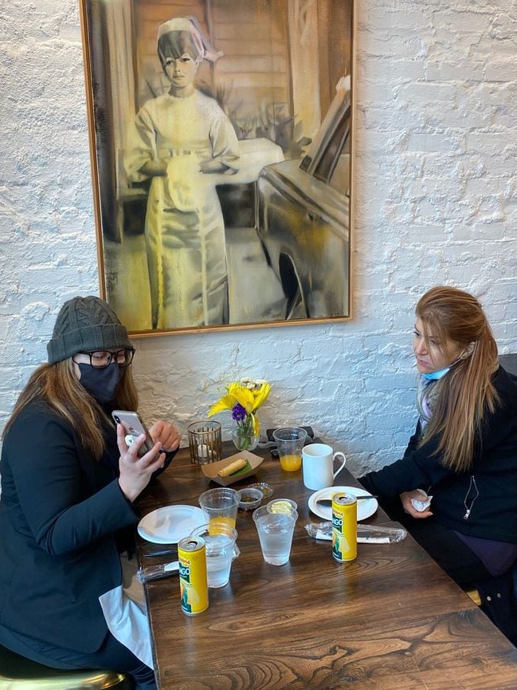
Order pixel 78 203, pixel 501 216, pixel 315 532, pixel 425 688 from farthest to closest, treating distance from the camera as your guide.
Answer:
pixel 501 216
pixel 78 203
pixel 315 532
pixel 425 688

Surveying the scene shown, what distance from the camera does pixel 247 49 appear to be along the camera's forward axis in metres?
1.77

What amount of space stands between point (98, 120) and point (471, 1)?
131 centimetres

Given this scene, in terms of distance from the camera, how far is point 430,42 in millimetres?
1947

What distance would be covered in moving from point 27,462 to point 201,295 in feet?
2.45

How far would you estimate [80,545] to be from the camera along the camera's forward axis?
136 centimetres

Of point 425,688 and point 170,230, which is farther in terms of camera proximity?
point 170,230

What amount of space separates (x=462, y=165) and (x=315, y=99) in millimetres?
607

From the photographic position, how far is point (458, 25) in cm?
196

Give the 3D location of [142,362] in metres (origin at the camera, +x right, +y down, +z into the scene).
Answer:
(-0.37, 0.06, 1.93)

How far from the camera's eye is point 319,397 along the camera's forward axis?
6.98 feet

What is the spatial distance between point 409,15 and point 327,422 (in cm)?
141

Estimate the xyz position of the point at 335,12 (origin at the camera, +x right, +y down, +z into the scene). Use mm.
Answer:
(241, -1039, 1812)

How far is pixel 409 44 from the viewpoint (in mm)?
1927

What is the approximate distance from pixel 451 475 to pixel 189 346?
0.90m

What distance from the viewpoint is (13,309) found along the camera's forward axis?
1.78m

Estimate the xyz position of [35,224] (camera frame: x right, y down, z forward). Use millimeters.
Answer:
(-659, -356, 1751)

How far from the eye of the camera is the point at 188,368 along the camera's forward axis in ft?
6.47

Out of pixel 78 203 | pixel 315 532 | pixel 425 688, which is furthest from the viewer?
pixel 78 203

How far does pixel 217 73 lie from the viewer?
5.80 feet

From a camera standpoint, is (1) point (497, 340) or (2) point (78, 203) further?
(1) point (497, 340)

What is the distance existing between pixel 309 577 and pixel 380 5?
5.64 feet

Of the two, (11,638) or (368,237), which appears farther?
(368,237)
